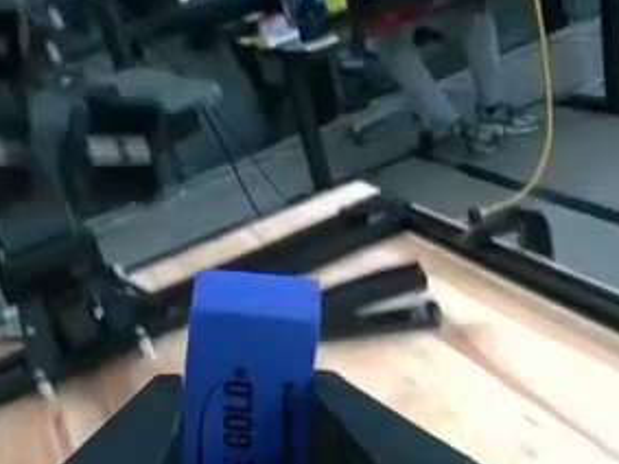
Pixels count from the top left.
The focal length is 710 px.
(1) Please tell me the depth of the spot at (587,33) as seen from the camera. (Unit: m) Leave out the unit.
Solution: 4.104
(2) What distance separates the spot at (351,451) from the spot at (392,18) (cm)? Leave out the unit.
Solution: 236.4
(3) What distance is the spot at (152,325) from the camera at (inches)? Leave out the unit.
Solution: 27.0
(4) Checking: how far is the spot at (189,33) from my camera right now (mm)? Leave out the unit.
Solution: 3440
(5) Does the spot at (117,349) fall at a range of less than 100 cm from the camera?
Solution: yes
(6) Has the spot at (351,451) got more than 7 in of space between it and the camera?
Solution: no
